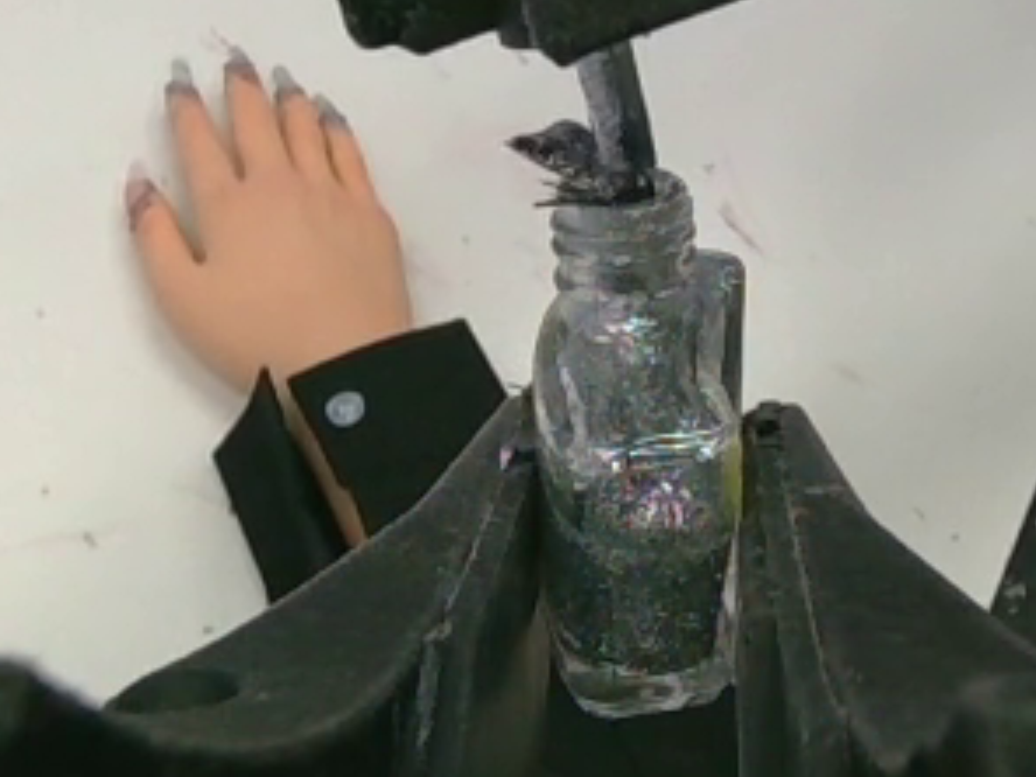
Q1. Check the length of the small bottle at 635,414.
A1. 4.8 centimeters

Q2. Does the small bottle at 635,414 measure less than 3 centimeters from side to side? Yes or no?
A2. yes

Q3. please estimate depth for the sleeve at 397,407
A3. 43.2 centimeters

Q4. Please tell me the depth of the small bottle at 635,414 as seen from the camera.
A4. 12.4 centimeters

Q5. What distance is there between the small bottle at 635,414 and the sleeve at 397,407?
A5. 32.4 centimeters

